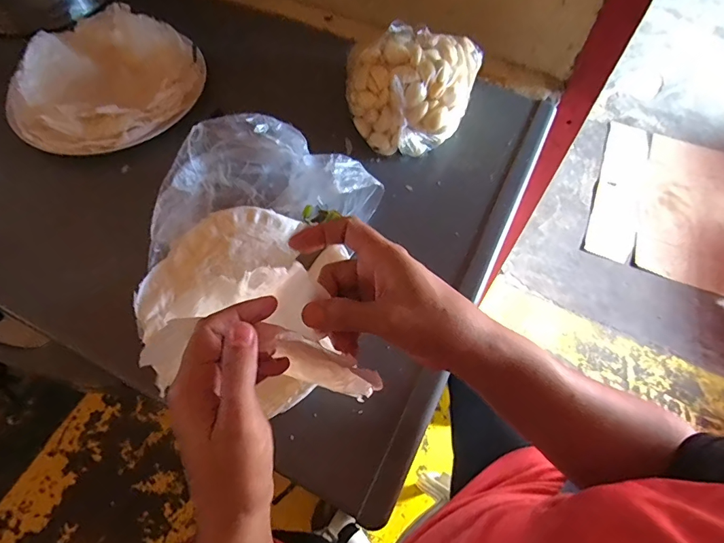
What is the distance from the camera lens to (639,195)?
4.914 feet

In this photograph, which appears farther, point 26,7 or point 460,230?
point 26,7

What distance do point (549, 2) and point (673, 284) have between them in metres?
1.132

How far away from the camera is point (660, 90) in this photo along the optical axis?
1.734 meters

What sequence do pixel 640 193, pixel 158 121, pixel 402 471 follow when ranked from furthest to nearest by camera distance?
pixel 640 193 → pixel 158 121 → pixel 402 471

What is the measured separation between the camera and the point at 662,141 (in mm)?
1646

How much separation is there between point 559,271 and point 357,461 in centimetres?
117.9

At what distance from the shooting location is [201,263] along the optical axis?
0.437 meters

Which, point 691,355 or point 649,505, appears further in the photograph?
point 691,355

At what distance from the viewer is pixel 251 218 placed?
0.444m

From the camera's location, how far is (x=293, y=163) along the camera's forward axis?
0.468 metres

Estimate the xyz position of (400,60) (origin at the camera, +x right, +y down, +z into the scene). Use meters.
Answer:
(0.042, -0.230, 0.472)

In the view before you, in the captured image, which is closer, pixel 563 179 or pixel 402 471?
pixel 402 471

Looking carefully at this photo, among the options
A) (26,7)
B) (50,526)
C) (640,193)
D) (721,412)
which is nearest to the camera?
(26,7)

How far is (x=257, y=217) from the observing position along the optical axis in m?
0.446

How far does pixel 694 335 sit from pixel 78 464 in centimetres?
173.3

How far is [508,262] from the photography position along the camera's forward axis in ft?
4.546

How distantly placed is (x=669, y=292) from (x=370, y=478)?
1.342m

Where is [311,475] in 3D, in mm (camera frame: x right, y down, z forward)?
(-43, 175, 374)

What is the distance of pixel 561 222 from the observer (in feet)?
4.802

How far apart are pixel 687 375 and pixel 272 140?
1.306 metres

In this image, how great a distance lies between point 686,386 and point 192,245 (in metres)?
1.337

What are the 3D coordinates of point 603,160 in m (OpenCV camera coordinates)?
(0.901, -0.414, 1.633)
